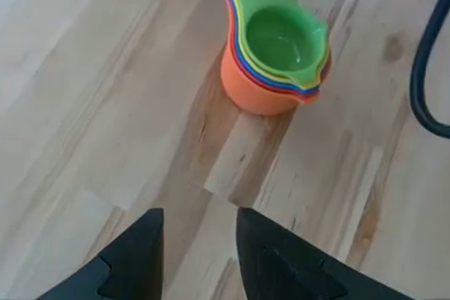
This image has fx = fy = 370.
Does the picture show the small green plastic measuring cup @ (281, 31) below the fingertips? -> No.
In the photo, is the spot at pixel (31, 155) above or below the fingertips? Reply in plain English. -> The spot at pixel (31, 155) appears above the fingertips in the photo.
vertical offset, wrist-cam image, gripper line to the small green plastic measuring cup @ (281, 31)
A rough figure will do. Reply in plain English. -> The vertical component of the small green plastic measuring cup @ (281, 31)'s offset from the gripper axis, in the wrist image, is 0.05 meters up.
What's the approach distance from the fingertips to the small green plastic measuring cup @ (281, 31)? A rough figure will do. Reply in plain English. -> In the pointing direction, the distance still to close between the jaws and the small green plastic measuring cup @ (281, 31) is 0.22 meters.
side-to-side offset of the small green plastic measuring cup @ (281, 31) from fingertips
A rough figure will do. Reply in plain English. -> Compared with the fingertips, the small green plastic measuring cup @ (281, 31) sits off to the side by 0.08 meters to the right.
